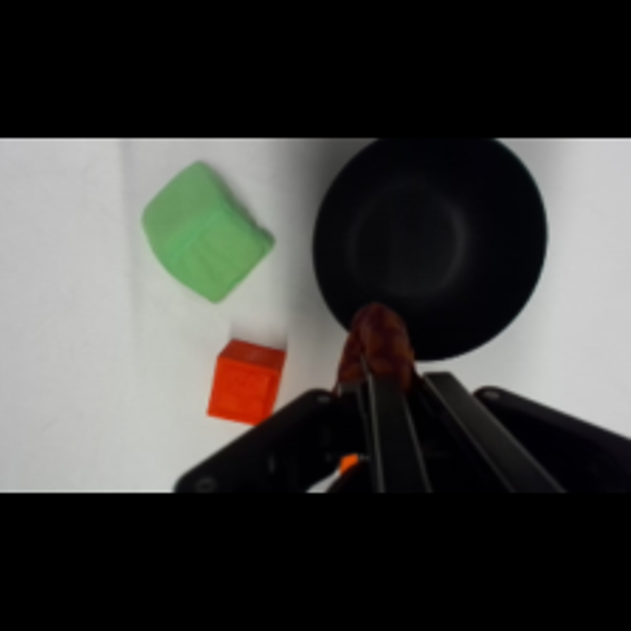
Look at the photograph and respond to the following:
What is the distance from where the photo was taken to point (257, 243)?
11.60 inches

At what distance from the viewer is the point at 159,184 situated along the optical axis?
30.6cm

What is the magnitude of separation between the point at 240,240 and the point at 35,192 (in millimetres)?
197

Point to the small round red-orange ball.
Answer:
(378,339)

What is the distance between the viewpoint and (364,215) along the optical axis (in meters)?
0.301

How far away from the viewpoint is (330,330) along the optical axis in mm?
336

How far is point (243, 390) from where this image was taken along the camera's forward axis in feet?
0.969

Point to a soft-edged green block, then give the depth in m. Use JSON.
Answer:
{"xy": [207, 232], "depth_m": 0.278}

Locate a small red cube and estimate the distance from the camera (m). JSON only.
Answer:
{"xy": [249, 381], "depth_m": 0.294}

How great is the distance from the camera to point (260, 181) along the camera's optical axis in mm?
305

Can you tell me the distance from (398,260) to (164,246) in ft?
0.669

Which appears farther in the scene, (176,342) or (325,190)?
(176,342)

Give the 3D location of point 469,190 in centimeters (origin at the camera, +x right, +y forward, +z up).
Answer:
(12.6, 28.1, 10.7)

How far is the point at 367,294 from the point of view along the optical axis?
0.315 metres

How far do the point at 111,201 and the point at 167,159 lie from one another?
65 millimetres

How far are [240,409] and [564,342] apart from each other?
1.051ft

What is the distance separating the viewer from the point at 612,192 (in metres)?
0.305

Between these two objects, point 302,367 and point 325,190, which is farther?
point 302,367

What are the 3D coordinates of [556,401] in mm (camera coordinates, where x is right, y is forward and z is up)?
(248, 352, -85)

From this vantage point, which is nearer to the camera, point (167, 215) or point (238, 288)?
point (167, 215)
